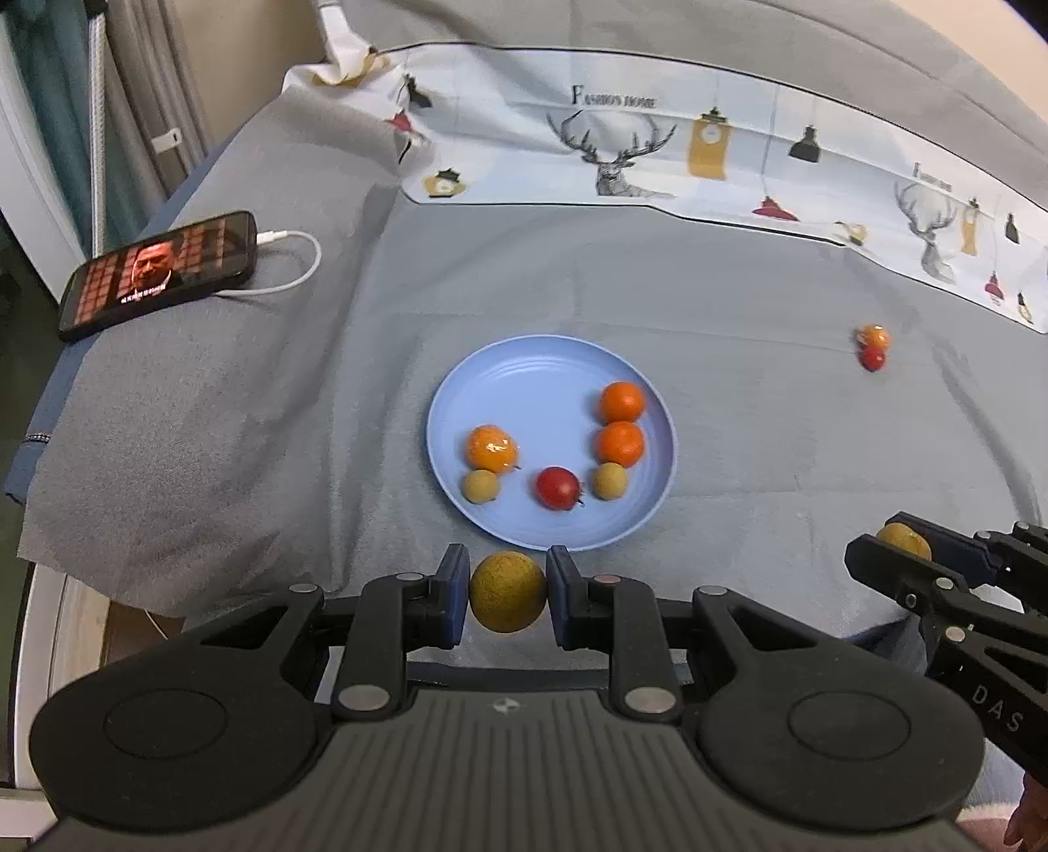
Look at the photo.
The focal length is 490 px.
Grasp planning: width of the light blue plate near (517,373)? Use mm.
~195 millimeters
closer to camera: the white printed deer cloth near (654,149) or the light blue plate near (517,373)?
The light blue plate
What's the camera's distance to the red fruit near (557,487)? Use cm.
~34.6 centimeters
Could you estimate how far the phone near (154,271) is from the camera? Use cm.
~24.7 centimeters
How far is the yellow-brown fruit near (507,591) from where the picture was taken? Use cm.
~12.6 centimeters
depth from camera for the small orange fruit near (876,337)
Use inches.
~17.9 inches
